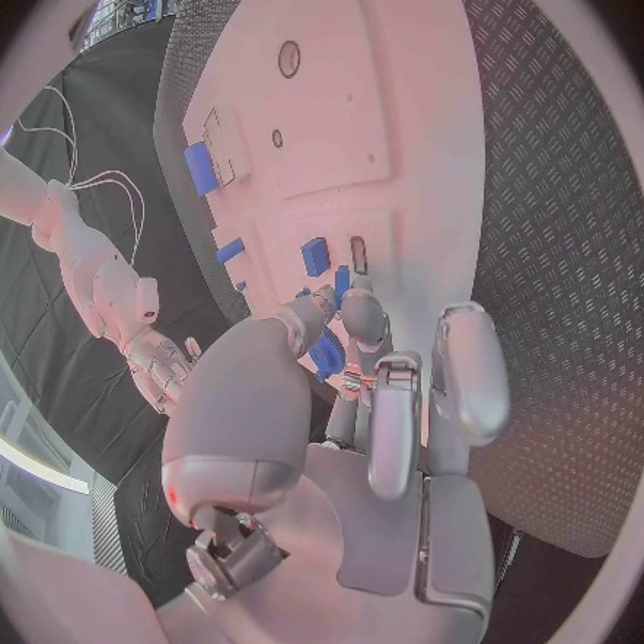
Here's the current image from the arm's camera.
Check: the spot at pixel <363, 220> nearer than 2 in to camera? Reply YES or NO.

NO

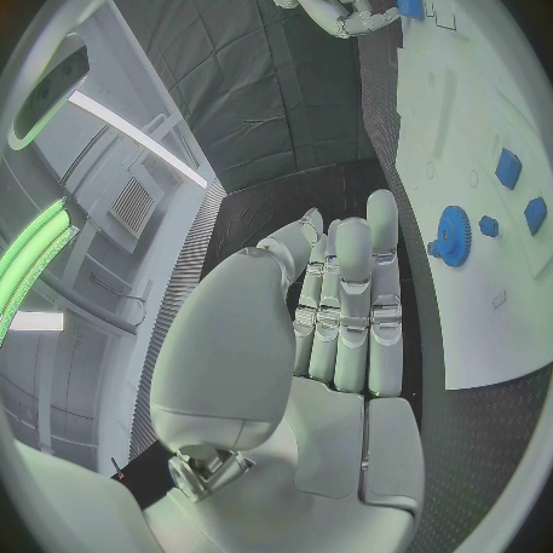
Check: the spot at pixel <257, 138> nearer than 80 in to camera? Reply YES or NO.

YES

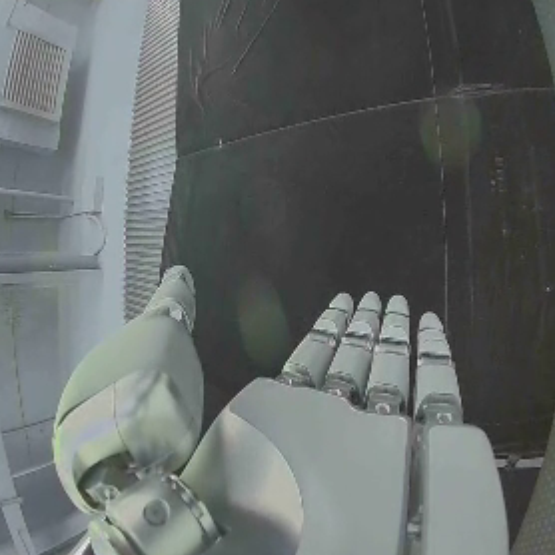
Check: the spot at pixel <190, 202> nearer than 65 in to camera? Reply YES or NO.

YES

